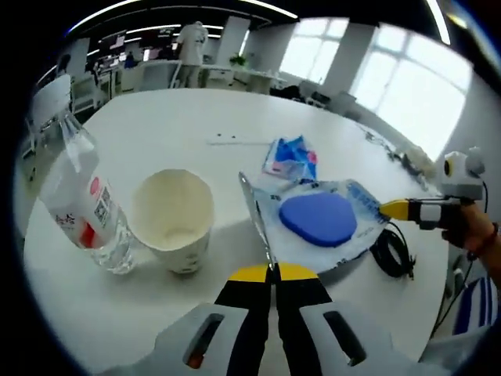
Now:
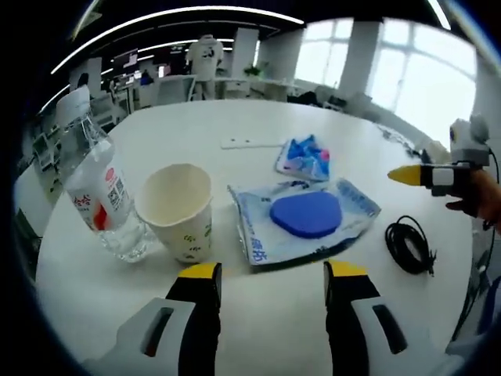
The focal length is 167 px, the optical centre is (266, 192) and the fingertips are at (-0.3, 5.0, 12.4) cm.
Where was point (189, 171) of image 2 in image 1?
[185, 179]
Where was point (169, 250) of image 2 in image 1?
[162, 261]
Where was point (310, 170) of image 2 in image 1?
[300, 174]
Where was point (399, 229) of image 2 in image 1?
[382, 235]
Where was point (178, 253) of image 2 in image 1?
[175, 265]
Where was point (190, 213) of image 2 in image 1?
[191, 229]
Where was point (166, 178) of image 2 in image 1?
[159, 185]
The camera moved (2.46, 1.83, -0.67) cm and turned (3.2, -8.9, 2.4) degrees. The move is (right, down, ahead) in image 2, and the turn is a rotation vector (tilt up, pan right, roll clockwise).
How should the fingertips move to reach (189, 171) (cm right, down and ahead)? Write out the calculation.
Match in image 1: (185, 179)
Lens distortion: small
With the camera's turn undone = (185, 179) rotated by (-3.2, 8.9, -2.4) degrees = (215, 192)
Disparity in x = 215 − 189 = 26 px
Pixels from centre = 215 − 266 = -51 px
Depth = (focal length × move right − pixels from centre × move ahead) / disparity = (167 × 2.46 − (-51) × (-0.67)) / 26 = (410.82 − 34.17) / 26 = 376.65 / 26 = 14.5 cm
Right of the camera ≈ -7.3 cm
Down from the camera ≈ -2.0 cm
From the fingertips = (right, down, depth) − fingertips = (-7.3, -2.0, 14.5) − (-0.3, 5.0, 12.4) = (-7.0, -7.0, 2.1) cm
Between the fingers? no
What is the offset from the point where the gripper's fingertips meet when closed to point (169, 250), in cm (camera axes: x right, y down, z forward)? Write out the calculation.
Match in image 1: (162, 261)
Lens distortion: significant, but it mostly cancels in the depth
With the camera's turn undone = (162, 261) rotated by (-3.2, 8.9, -2.4) degrees = (196, 270)
Disparity in x = 196 − 169 = 27 px
Pixels from centre = 196 − 266 = -70 px
Depth = (focal length × move right − pixels from centre × move ahead) / disparity = (167 × 2.46 − (-70) × (-0.67)) / 27 = (410.82 − 46.9) / 27 = 363.92 / 27 = 13.5 cm
Right of the camera ≈ -9.4 cm
Down from the camera ≈ 5.6 cm
From the fingertips = (right, down, depth) − fingertips = (-9.4, 5.6, 13.5) − (-0.3, 5.0, 12.4) = (-9.1, 0.6, 1.1) cm
Between the fingers? no
